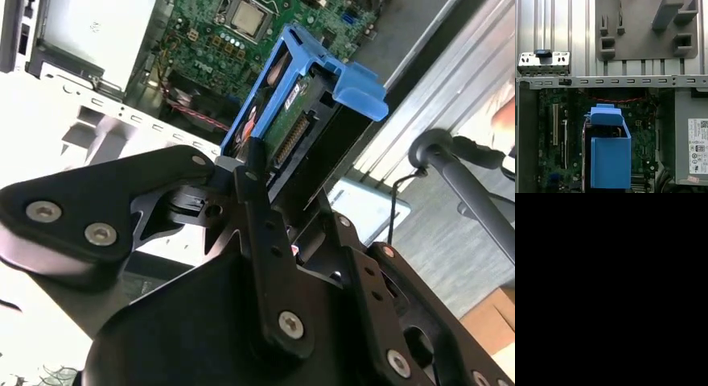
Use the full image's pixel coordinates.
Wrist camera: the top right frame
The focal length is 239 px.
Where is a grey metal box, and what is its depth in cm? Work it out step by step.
Position in the image: (703, 140)
Edge pixels: (697, 97), (697, 185)
Span in pixels = 185 - 97 = 88 px
Actual span ~ 12.3 cm
Distance = focal length * actual span / span in pixels = 239 * 12.3 / 88 = 33.4 cm
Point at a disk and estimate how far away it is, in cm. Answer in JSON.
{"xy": [608, 157], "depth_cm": 12.0}
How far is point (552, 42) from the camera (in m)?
0.54
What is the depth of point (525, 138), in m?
0.41
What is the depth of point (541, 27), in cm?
54.0
